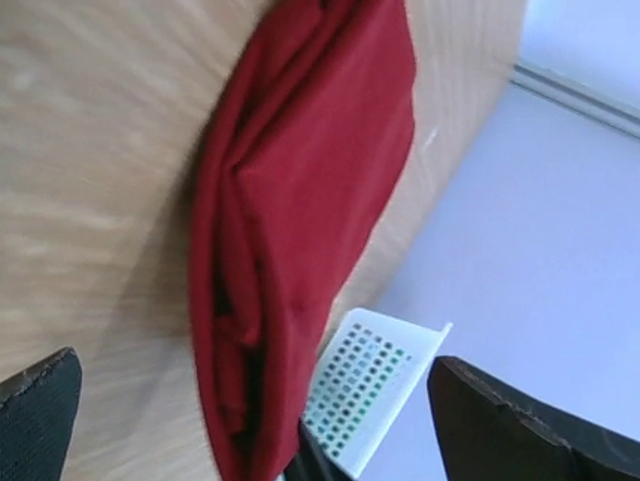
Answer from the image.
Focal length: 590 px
[INFO] pixel column 622, row 339 distance from lens (centimeters): 82
[INFO] pixel column 440, row 429 distance from lens (centimeters): 14
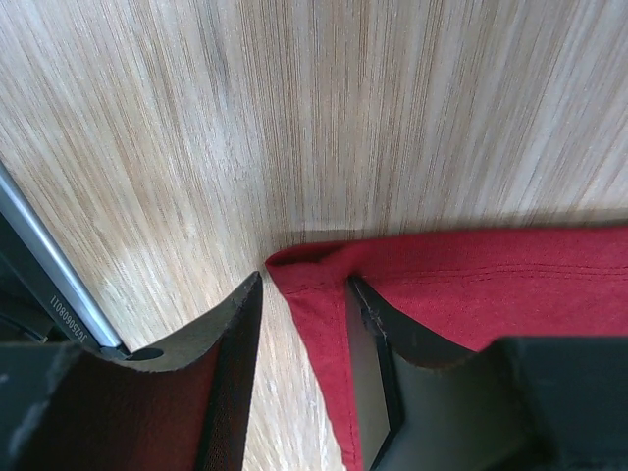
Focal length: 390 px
[INFO] pixel column 435, row 217 distance from lens (centimeters): 12
[INFO] pixel column 88, row 151 distance from lens (centimeters): 12
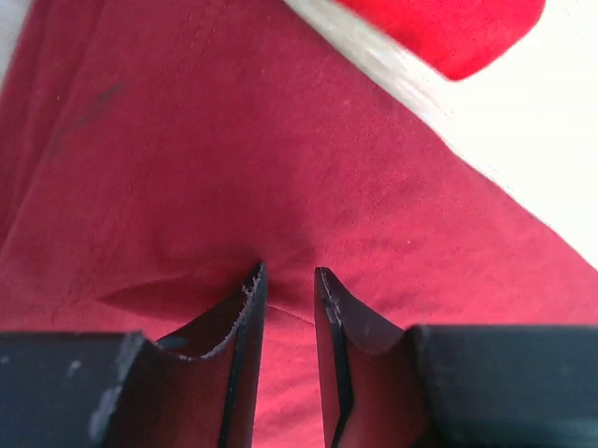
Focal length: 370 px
[INFO] pixel column 336, row 124 distance from lens (centimeters): 13
[INFO] pixel column 424, row 68 distance from lens (centimeters): 14
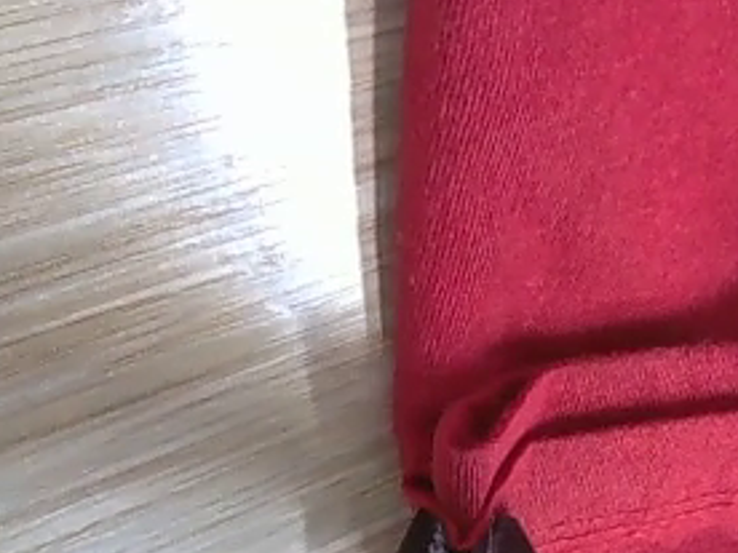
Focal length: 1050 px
[INFO] pixel column 552, row 49 distance from lens (centimeters): 12
[INFO] pixel column 196, row 140 distance from lens (centimeters): 11
